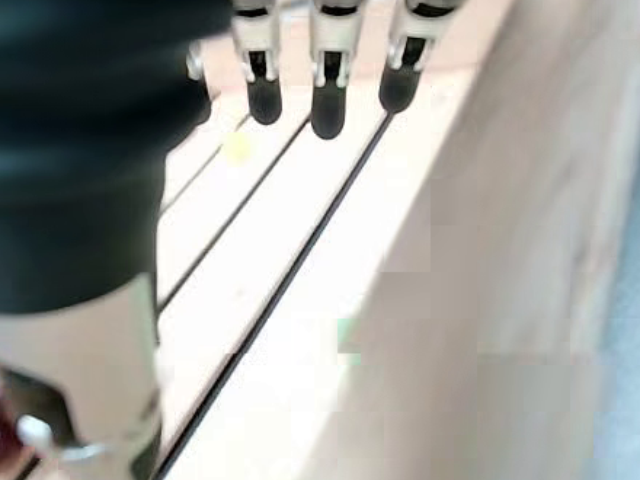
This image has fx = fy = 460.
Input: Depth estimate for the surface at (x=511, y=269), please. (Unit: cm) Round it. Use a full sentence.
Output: The z-distance from the camera to the surface at (x=511, y=269) is 10 centimeters.
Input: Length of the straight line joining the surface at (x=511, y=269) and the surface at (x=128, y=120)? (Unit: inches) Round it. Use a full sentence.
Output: The direct distance between the surface at (x=511, y=269) and the surface at (x=128, y=120) works out to 3 inches.
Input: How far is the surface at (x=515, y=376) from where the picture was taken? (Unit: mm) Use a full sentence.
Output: Measured from the camera, the surface at (x=515, y=376) is 102 millimeters away.
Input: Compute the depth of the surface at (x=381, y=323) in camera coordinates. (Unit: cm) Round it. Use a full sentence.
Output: In camera coordinates, the surface at (x=381, y=323) has a depth of 9 centimeters.
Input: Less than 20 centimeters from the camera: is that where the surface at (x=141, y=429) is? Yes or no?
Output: yes
